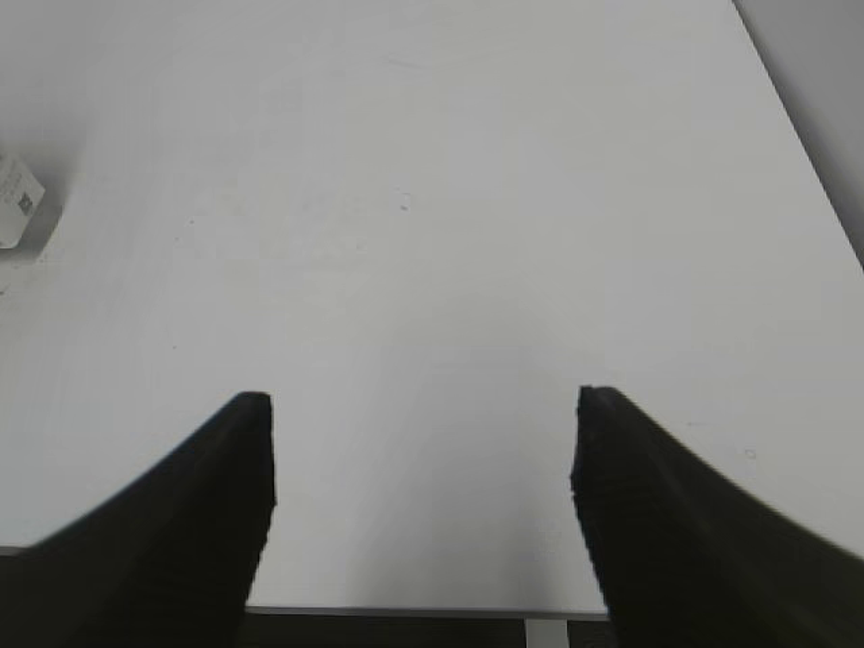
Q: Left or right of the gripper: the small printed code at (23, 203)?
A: Left
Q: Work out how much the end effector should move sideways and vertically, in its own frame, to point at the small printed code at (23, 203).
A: 25.1 centimeters to the left / 4.7 centimeters down
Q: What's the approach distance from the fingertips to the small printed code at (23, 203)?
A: Around 31.8 centimeters
